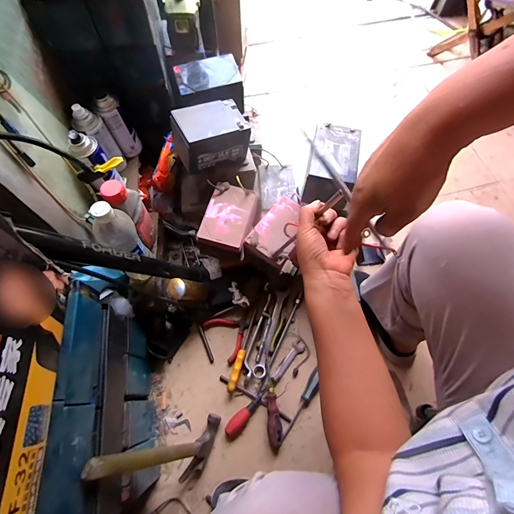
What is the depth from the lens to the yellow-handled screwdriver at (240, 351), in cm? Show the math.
Opposite edges: (254, 309), (229, 393)
Real size across the line of sight: about 20.9 cm
Apparent size = sqrt((254 - 229)^2 + (393 - 309)^2) = 88 px
Focal length: about 300 px
Depth = focal length * real size / apparent size = 300 * 20.9 / 88 = 71.2 cm
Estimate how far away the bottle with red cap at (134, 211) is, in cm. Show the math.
Opposite edges: (101, 184), (154, 243)
Real size across the line of sight: about 16.4 cm
Apparent size = sqrt((154 - 101)^2 + (243 - 184)^2) = 79 px
Depth = focal length * real size / apparent size = 300 * 16.4 / 79 = 62.3 cm
